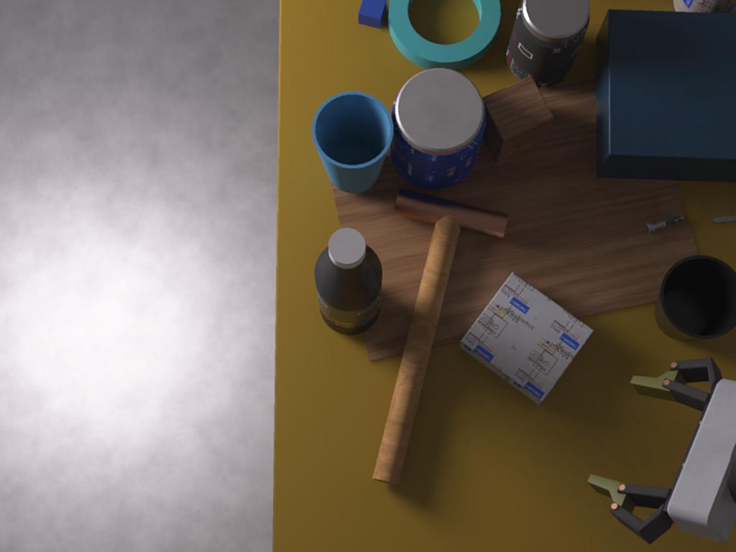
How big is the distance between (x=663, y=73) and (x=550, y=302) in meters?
0.247

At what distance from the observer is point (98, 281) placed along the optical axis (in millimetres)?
2167

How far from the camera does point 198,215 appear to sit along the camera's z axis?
2194 millimetres

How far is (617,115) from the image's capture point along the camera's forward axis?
1230 mm

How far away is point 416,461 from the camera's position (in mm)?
1227

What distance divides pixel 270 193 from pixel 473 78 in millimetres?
930

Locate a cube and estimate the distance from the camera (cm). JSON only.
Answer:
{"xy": [372, 13], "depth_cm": 130.8}

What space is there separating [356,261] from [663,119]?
37.8 cm

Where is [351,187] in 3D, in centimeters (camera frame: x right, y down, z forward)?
(-1.6, -8.7, 126.0)

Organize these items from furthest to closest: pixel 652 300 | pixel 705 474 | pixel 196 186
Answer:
1. pixel 196 186
2. pixel 652 300
3. pixel 705 474

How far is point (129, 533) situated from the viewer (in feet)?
6.793

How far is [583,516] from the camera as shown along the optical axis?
1.215 metres

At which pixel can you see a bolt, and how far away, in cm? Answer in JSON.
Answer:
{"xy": [663, 223], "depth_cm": 126.9}

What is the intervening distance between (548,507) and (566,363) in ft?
0.451

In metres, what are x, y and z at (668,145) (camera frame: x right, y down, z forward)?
(0.286, -0.124, 1.223)

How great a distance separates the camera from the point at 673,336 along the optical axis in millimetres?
1235

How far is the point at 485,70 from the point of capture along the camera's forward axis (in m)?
1.319

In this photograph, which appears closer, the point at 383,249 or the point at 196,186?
the point at 383,249
